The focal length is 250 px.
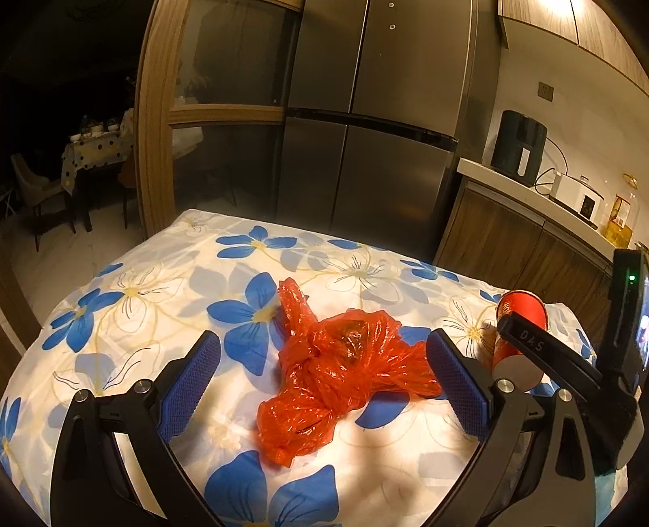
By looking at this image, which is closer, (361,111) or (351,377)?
(351,377)

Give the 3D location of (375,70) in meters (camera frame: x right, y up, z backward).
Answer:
(0.165, 0.618, -0.607)

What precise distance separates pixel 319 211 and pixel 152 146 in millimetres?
693

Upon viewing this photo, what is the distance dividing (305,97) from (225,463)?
1066mm

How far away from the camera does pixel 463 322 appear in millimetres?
238

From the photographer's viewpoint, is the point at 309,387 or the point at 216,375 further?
the point at 216,375

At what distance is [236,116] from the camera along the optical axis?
2.720 ft

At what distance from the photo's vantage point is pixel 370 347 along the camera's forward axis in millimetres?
137

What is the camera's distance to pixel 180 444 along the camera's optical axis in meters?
0.10

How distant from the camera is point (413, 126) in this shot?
2.023 feet

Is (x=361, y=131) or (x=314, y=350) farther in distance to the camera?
(x=361, y=131)

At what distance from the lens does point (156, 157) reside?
679mm

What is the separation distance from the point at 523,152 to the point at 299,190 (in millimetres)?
967

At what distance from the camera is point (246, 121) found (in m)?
0.88

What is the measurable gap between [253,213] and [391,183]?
75.9 centimetres

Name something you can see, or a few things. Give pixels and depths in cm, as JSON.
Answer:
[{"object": "crumpled red plastic bag", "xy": [340, 365], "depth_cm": 12.9}, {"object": "flowered tablecloth", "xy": [162, 292], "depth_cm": 20.3}, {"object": "steel fridge", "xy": [377, 121], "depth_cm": 68.6}]

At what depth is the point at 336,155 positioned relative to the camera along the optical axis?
0.83m

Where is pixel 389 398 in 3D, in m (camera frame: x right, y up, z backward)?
(0.048, -0.096, -0.159)
